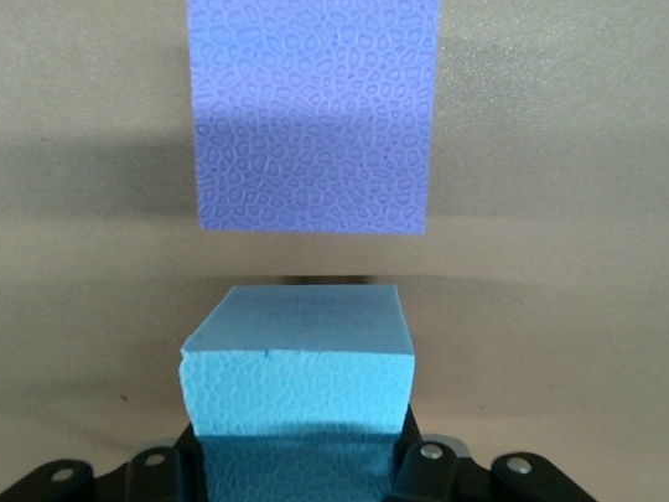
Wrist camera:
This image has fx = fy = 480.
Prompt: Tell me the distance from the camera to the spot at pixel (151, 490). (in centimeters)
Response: 10.5 cm.

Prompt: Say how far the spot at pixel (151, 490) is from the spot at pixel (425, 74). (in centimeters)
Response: 11.1 cm.

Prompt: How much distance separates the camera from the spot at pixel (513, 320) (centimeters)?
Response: 19.0 cm.

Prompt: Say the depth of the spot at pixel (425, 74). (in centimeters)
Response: 10.9 cm.

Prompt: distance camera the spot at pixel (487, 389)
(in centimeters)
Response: 19.9 cm.

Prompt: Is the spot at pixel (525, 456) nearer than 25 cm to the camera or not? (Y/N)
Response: Y.

